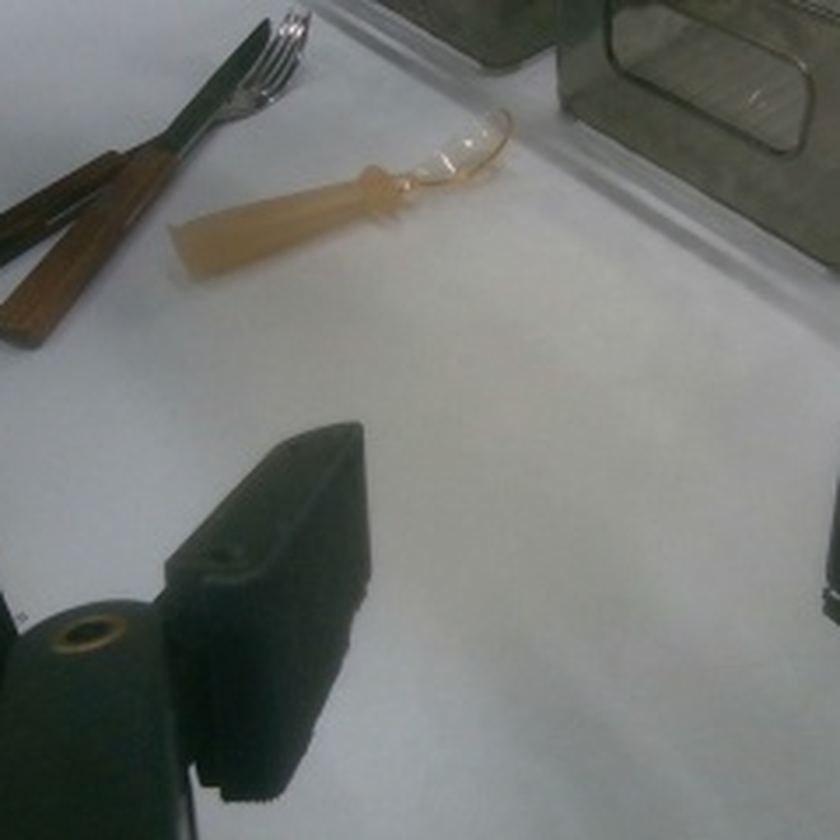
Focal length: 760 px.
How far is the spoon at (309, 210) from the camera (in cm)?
28.6
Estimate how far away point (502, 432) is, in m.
0.22
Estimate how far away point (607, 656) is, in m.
0.18
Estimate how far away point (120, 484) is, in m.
0.21
